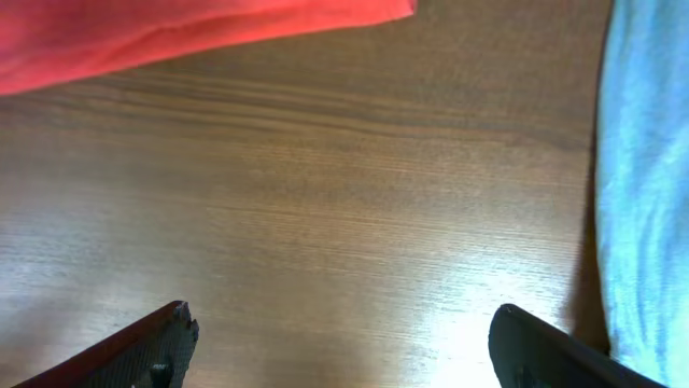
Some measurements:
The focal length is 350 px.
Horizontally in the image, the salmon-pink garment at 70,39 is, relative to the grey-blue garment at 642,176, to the left.
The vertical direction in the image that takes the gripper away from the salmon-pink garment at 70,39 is down.
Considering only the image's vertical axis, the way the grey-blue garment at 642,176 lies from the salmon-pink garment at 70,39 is down.
